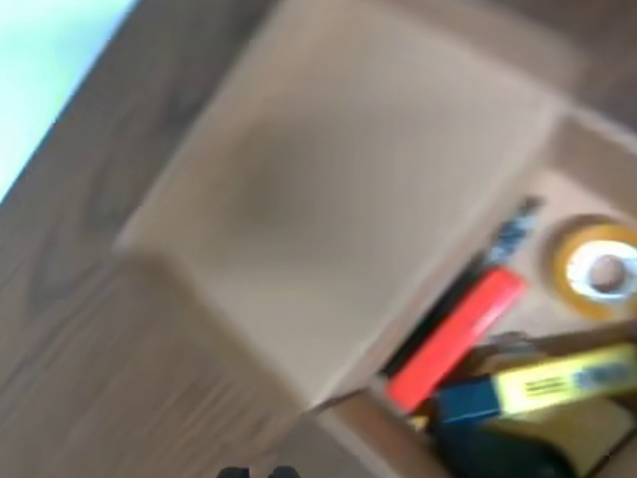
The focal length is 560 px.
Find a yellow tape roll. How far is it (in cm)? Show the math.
Location: (601, 245)
Opposite edges: (611, 224), (611, 319)
Apparent size = 319 - 224 = 95 px
Real size ~ 5.4 cm
Distance = focal length * real size / apparent size = 560 * 5.4 / 95 = 31.8 cm
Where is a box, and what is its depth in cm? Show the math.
Location: (393, 116)
Opposite edges: (335, 435), (592, 113)
Apparent size = sqrt((592 - 335)**2 + (435 - 113)**2) = 412 px
Real size ~ 19.5 cm
Distance = focal length * real size / apparent size = 560 * 19.5 / 412 = 26.5 cm
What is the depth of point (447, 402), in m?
0.335
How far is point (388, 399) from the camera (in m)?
0.371
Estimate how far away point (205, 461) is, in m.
0.433
